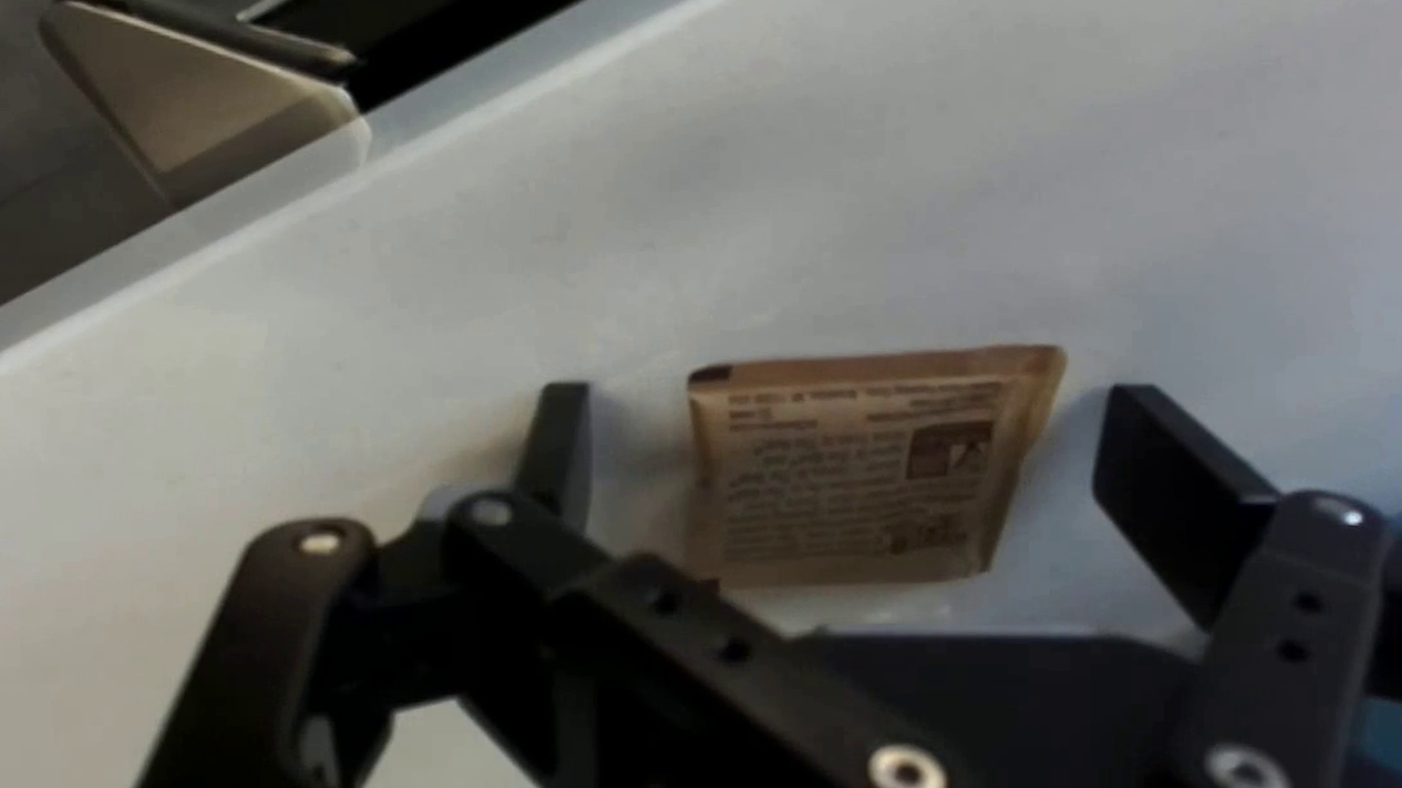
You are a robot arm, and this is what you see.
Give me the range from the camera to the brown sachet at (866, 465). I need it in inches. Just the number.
6.0
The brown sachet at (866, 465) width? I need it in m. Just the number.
0.053
